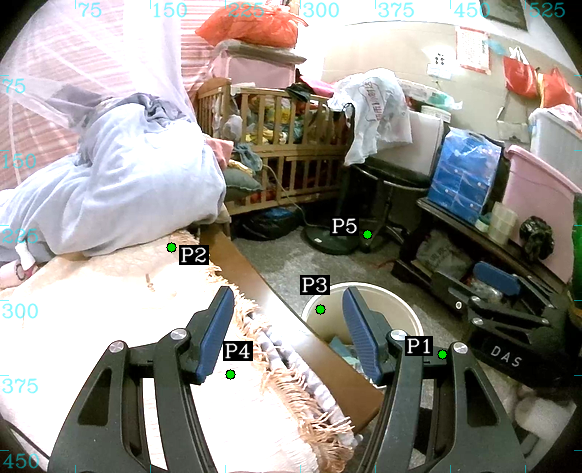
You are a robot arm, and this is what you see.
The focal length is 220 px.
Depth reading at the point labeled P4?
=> Around 222 mm.
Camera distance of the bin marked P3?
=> Around 485 mm.
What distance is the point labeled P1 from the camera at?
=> Around 63 mm.
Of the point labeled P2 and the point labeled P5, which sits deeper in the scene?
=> The point labeled P5.
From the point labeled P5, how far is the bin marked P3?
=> Around 966 mm.
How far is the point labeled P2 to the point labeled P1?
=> Around 439 mm.
